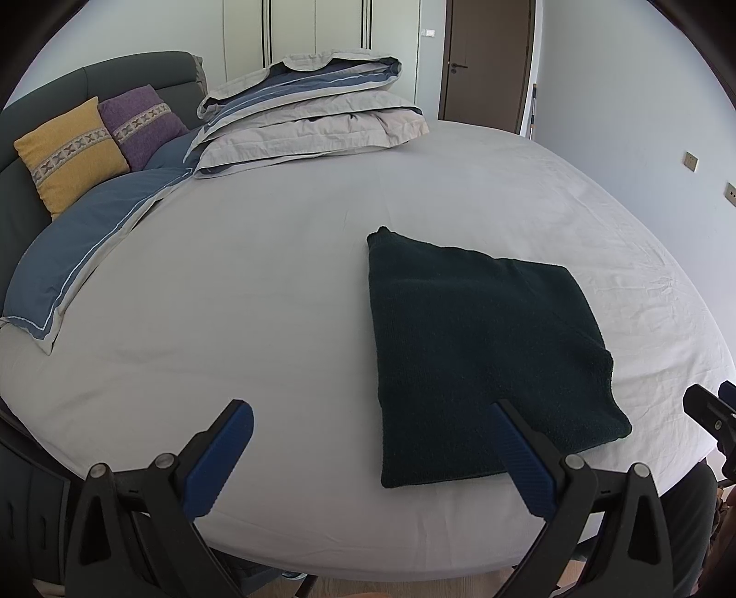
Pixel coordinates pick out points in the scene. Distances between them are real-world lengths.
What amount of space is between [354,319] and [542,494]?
0.25m

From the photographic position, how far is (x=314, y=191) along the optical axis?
1.710ft

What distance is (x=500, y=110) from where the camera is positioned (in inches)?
79.65

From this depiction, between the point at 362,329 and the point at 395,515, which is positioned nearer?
the point at 395,515

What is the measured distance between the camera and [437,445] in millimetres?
184

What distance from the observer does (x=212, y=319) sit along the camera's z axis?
11.84 inches

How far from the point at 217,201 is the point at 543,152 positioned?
127.3cm

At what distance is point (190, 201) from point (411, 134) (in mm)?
615

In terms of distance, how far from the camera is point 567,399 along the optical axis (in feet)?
0.63

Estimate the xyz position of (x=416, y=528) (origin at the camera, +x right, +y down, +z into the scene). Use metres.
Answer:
(0.036, 0.157, 0.165)

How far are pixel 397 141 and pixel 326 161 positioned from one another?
0.697ft

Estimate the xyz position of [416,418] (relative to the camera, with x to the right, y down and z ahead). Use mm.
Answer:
(36, 75, 197)

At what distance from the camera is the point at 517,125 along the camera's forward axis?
210.8cm

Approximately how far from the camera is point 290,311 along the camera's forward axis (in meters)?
0.31

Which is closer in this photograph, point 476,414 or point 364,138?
point 476,414

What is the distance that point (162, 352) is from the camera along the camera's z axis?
26.7 centimetres

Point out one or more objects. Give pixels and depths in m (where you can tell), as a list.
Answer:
- folded duvet (308, 115): 0.638 m
- dark headboard (138, 76)
- dark green garment (479, 354): 0.233 m
- purple cushion (140, 122)
- yellow cushion (69, 152)
- blue pillow (83, 244)

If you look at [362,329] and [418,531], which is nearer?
[418,531]
